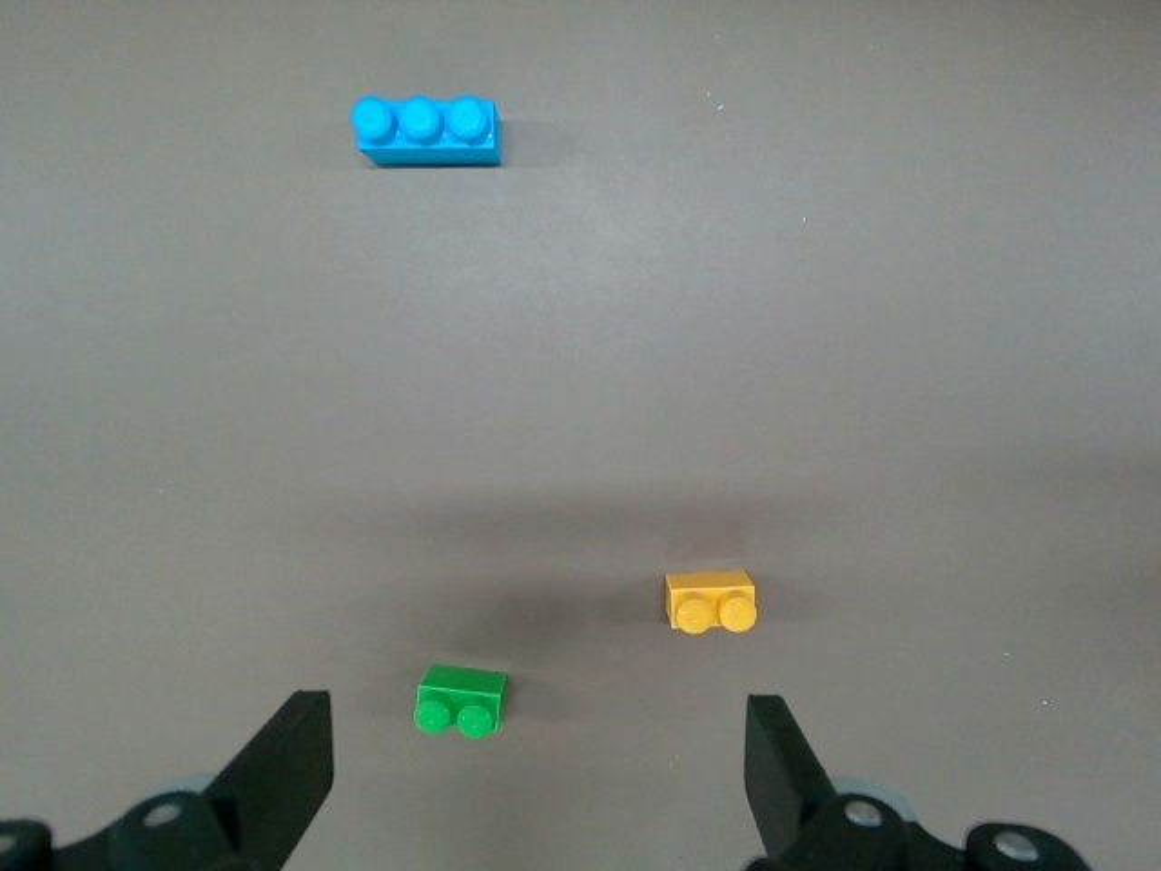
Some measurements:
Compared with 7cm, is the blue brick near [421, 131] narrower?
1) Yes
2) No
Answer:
1
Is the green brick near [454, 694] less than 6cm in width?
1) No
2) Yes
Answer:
2
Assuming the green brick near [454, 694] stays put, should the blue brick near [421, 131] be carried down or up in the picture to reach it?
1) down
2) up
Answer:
1
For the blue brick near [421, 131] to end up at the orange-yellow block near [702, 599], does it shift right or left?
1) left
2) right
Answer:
2
